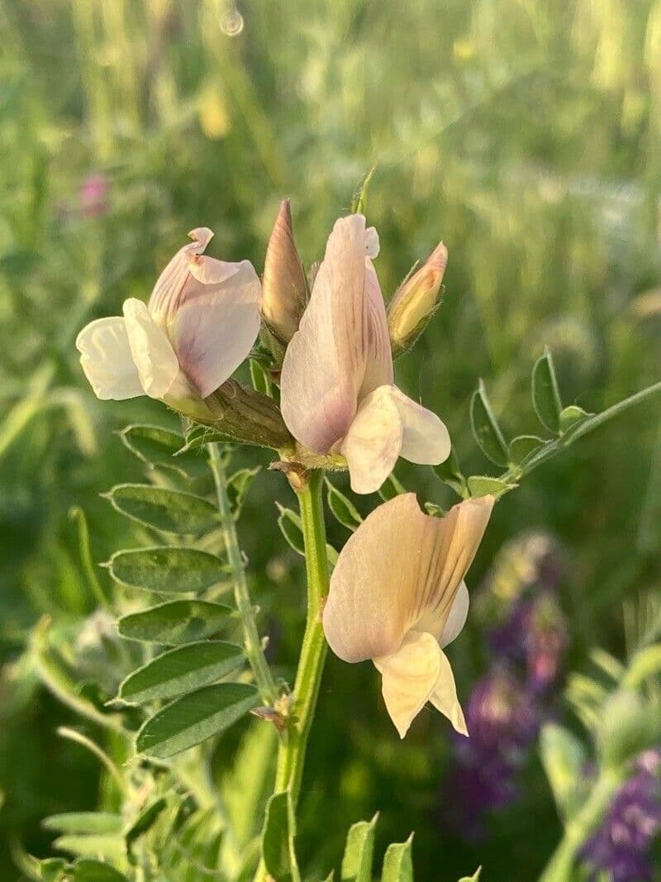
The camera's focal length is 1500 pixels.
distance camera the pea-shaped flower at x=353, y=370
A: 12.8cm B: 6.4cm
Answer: A
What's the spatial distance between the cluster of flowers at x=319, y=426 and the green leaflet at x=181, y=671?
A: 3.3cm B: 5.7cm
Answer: A
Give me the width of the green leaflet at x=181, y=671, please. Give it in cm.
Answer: 0.4cm
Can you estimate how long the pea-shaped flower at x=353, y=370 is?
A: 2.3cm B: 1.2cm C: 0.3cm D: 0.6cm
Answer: A
